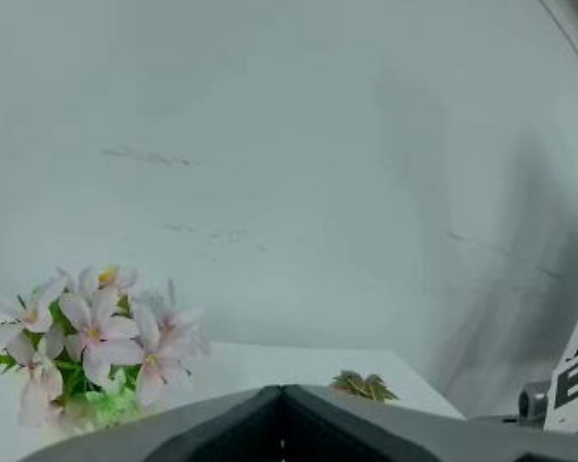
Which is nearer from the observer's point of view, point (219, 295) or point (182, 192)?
point (182, 192)

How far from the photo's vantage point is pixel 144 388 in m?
0.138

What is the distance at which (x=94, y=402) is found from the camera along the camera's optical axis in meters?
0.131

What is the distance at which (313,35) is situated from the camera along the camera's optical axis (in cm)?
45.2

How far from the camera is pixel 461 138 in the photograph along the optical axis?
0.582 meters

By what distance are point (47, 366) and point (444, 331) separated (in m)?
0.871

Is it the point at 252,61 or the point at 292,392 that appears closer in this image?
the point at 292,392

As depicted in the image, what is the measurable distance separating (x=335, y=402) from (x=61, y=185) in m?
0.532

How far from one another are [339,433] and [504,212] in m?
0.891

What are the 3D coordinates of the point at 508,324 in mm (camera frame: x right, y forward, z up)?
(844, 794, -335)

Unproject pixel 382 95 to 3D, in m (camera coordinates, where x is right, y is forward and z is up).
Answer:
(0.194, 0.509, 0.286)

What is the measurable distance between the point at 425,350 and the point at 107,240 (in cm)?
84.5

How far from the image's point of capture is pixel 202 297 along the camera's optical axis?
1.552 ft

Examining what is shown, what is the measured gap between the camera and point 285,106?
463 millimetres

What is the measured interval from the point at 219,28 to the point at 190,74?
0.106m

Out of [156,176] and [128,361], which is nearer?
[128,361]

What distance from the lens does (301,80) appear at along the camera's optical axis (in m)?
0.462

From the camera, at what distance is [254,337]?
0.515 m

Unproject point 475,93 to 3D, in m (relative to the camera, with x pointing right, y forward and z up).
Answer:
(0.484, 0.574, 0.368)

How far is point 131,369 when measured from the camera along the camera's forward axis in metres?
0.157

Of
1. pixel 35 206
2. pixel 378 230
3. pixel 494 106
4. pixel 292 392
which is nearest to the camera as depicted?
pixel 292 392

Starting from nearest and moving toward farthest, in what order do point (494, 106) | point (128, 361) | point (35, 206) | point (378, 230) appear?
1. point (128, 361)
2. point (35, 206)
3. point (378, 230)
4. point (494, 106)

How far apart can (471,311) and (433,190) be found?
1.409ft
